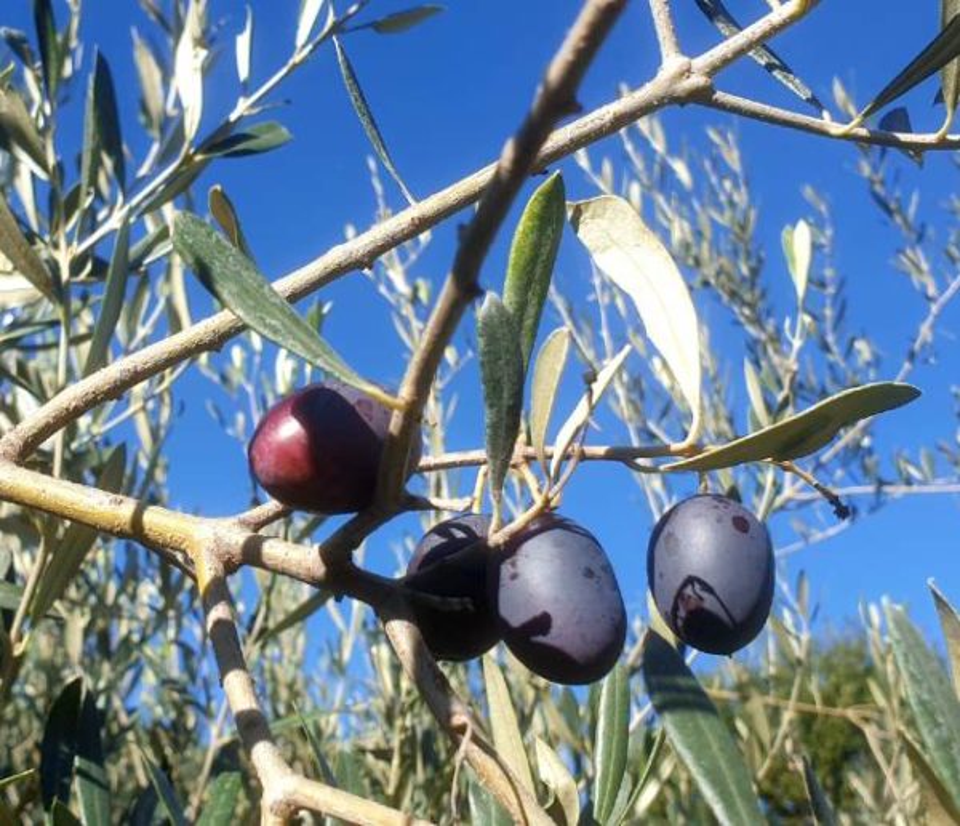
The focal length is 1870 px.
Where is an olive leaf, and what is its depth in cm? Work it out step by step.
Pixel: (805, 426)
Opposite edges: (664, 468), (914, 388)
Apparent size = √((914 − 664)² + (468 − 388)²) = 262 px
True size ≈ 3.6 cm
Distance from the camera = focal length × true size ÷ apparent size = 1870 × 3.6 ÷ 262 = 25.7 cm
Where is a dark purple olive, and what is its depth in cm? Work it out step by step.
Pixel: (322, 449)
Opposite edges: (253, 474), (418, 436)
Apparent size = √((418 − 253)² + (474 − 436)²) = 169 px
True size ≈ 2.3 cm
Distance from the camera = focal length × true size ÷ apparent size = 1870 × 2.3 ÷ 169 = 25.4 cm
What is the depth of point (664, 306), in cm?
28.5
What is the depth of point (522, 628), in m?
0.260
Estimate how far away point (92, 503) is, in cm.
26.8
